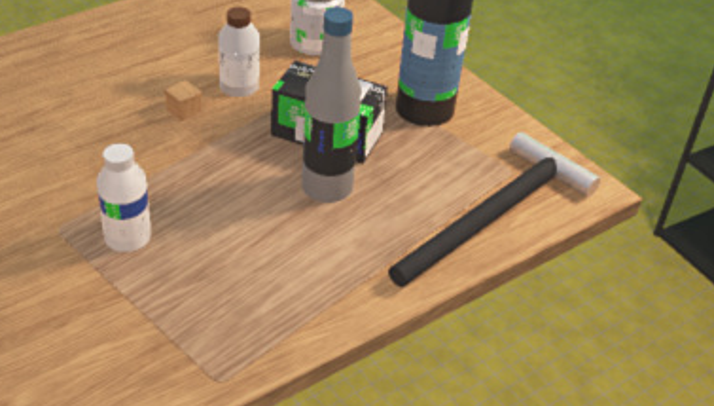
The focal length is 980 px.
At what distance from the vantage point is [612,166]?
2.643 meters

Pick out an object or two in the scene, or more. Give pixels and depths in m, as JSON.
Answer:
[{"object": "hammer", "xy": [497, 205], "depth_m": 1.107}, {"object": "bottle", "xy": [124, 200], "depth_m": 0.994}, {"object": "jar", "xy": [311, 6], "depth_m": 1.283}]

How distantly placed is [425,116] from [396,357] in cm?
98.9

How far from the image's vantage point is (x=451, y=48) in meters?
1.166

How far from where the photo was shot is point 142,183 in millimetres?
1003

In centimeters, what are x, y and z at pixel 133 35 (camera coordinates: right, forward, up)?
(-31.4, 135.3, 23.6)

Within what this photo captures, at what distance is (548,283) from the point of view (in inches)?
91.00

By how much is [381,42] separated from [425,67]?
0.689 feet

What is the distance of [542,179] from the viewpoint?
3.781 feet

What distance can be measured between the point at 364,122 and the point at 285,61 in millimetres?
241

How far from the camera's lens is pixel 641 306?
2281 mm

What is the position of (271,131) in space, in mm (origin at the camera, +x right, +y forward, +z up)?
(-105, 1201, 88)

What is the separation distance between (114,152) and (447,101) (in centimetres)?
43.8

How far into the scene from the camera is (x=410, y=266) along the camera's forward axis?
1027 millimetres

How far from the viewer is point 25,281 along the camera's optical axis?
1.003 meters
